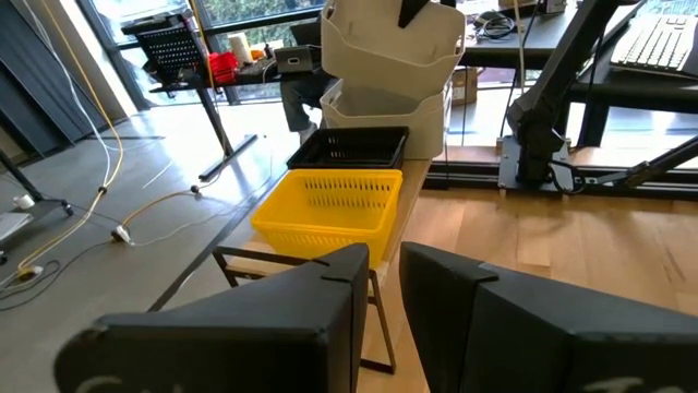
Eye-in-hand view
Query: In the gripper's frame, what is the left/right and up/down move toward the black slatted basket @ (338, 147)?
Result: Left: 3.3 centimetres; down: 5.7 centimetres
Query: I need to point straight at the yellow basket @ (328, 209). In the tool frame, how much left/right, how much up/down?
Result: Left: 4.3 centimetres; down: 11.7 centimetres
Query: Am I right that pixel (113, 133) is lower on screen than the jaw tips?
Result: No
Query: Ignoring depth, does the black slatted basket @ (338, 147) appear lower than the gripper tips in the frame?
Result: No
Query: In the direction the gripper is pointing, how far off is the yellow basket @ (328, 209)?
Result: ~33.8 centimetres
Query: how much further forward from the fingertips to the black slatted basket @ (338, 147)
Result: ~44.2 centimetres
